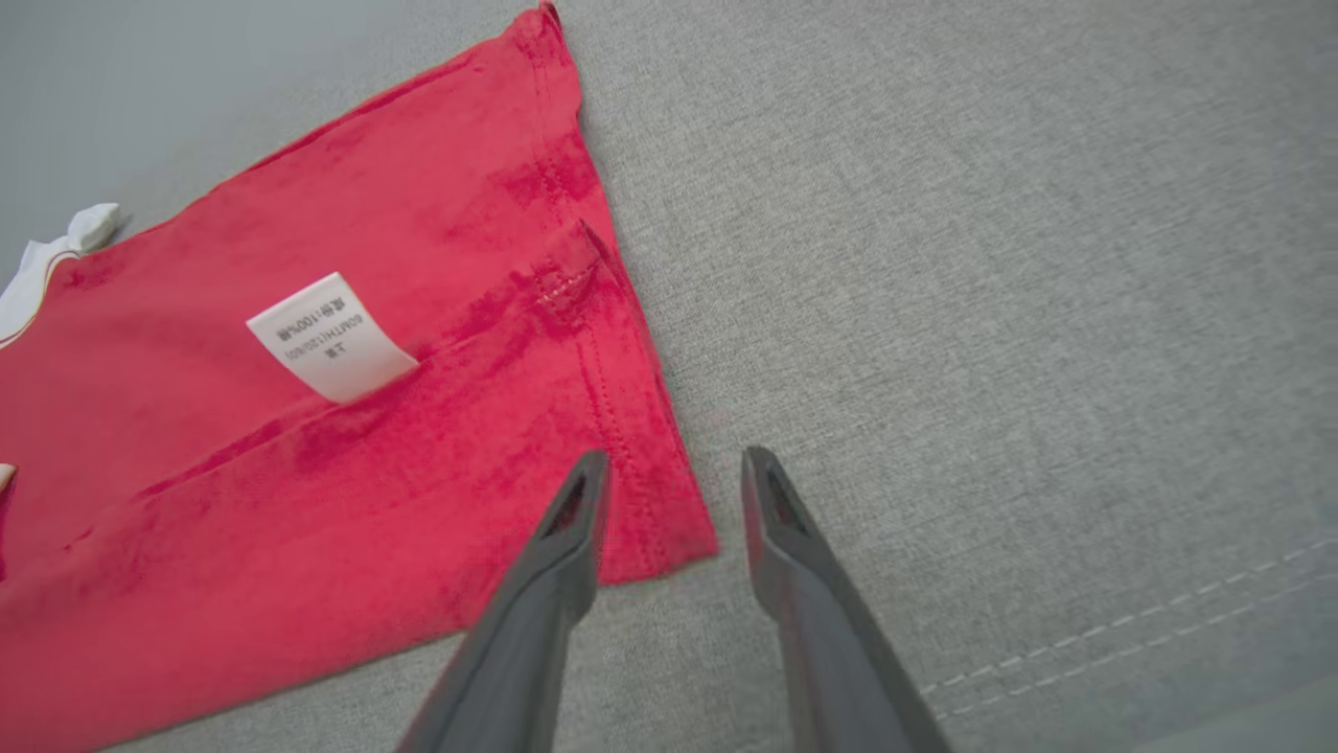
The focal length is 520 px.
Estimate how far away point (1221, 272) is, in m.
0.106
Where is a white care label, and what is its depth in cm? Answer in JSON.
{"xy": [330, 335], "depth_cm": 12.7}
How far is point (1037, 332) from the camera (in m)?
0.110
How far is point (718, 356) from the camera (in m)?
0.130
